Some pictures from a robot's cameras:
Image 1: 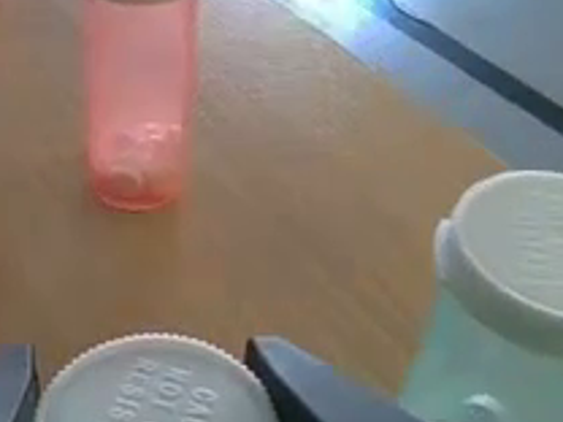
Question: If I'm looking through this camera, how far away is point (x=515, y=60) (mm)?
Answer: ~2013 mm.

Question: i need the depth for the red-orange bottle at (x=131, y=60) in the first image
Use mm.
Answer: ~172 mm.

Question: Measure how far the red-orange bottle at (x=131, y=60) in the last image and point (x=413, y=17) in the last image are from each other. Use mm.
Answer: ~1995 mm.

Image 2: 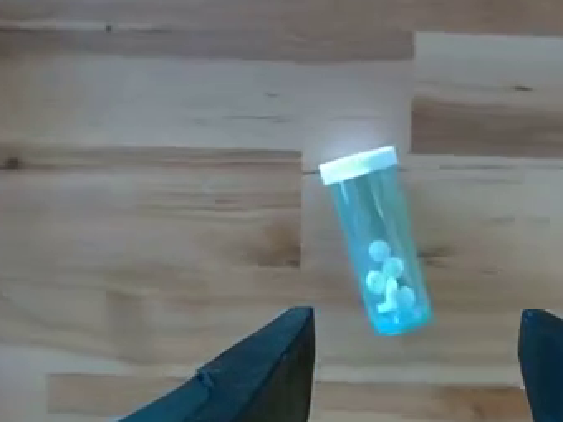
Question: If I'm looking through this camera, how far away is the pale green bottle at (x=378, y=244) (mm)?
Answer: ~187 mm.

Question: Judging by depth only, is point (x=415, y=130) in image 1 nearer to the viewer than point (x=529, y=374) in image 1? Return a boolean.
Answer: False

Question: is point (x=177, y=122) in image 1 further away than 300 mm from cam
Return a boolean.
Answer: False

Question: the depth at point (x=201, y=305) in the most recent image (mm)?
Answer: ~216 mm.

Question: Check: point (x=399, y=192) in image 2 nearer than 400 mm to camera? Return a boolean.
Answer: True

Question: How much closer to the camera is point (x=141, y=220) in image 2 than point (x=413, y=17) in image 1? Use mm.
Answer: 1882 mm.

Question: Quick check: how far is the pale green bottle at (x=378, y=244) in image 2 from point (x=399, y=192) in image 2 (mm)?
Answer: ~20 mm.

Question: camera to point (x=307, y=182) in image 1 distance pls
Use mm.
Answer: ~215 mm.

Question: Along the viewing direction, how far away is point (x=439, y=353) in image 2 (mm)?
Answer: ~202 mm.

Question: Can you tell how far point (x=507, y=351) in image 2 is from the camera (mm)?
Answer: ~197 mm.

